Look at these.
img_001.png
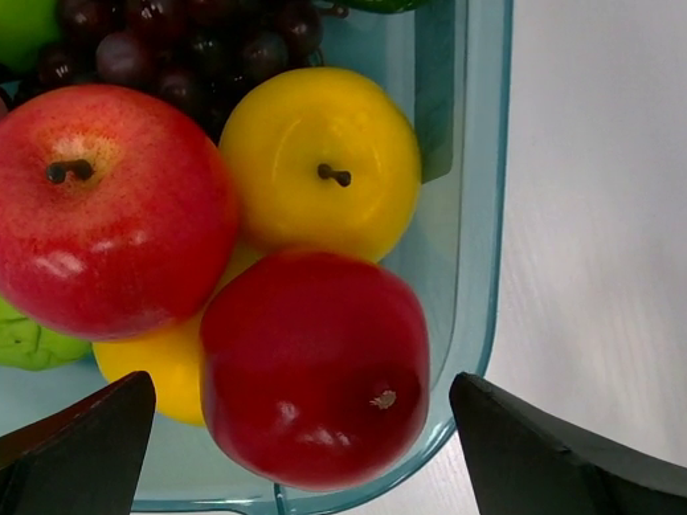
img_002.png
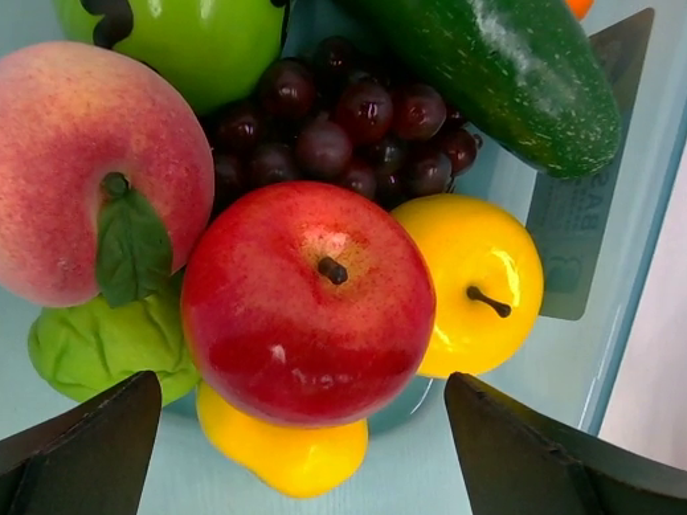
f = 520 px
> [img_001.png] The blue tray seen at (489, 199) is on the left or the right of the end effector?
right
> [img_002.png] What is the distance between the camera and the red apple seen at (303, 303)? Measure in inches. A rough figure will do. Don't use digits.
five inches
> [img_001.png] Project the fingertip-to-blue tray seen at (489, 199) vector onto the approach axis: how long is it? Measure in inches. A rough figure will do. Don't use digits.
two inches
